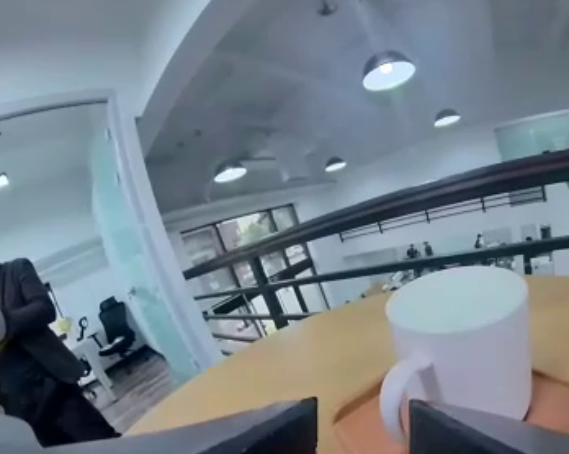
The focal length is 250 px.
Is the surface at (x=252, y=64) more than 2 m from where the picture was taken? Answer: Yes
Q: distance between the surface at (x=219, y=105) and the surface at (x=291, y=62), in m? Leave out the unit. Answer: 1.22
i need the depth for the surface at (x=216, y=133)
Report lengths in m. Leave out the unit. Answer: 4.63
